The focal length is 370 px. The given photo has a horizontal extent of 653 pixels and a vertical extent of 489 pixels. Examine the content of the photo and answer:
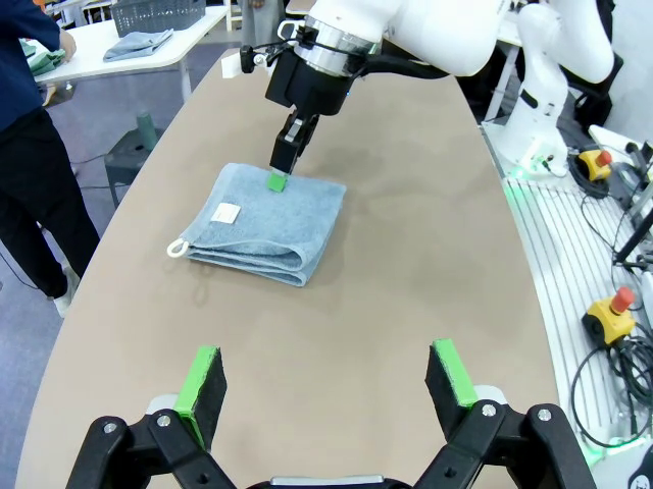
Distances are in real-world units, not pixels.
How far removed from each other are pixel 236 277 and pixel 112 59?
0.905 meters

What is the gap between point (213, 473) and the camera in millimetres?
73

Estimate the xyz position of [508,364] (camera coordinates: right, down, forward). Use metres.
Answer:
(0.210, 0.131, 0.377)

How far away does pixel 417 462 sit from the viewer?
12.23 inches

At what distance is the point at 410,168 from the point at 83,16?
3.826 metres

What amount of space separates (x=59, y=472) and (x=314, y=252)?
1.279ft

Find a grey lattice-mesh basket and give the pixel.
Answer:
(152,16)

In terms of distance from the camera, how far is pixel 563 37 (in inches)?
21.58

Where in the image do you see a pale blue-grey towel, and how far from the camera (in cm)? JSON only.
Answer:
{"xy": [267, 219], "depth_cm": 48.0}

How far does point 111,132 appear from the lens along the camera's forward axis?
206.9cm

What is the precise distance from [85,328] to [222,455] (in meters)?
0.224

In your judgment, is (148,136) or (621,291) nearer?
(621,291)

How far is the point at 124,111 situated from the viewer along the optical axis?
2.234 meters

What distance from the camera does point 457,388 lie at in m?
0.105

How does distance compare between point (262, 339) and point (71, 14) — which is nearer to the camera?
point (262, 339)

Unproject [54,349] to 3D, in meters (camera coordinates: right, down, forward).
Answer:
(-0.323, 0.119, 0.347)

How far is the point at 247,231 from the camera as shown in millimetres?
465

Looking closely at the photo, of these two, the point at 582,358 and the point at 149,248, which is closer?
the point at 149,248

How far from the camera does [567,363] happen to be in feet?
1.716
